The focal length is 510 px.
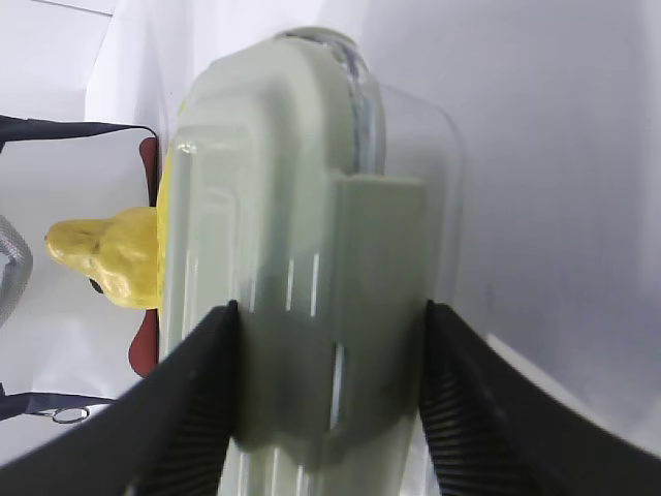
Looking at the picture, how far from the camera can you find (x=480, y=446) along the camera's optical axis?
0.077 meters

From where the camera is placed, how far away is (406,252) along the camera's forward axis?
9.9cm

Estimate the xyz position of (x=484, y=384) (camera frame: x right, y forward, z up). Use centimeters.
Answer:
(2.4, 8.2, -2.5)

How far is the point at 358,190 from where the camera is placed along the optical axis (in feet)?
0.300

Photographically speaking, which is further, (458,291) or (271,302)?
(458,291)

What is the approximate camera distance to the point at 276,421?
0.334ft

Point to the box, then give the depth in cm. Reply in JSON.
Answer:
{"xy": [300, 207], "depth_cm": 9.6}

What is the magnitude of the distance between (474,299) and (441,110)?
0.055 m

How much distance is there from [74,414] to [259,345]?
41.1 cm

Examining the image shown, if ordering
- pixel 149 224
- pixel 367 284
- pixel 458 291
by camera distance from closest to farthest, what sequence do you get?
pixel 367 284 → pixel 458 291 → pixel 149 224

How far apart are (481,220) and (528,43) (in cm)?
4.4

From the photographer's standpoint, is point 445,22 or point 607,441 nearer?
point 607,441

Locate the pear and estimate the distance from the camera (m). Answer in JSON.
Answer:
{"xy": [114, 264], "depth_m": 0.314}

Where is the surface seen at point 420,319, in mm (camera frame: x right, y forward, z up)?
(18, 104, -19)

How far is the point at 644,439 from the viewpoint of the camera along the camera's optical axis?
0.330ft

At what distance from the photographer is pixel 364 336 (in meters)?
0.096

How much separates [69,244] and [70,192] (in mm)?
83

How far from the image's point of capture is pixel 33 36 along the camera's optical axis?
2.443 ft

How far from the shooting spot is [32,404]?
1.332 ft
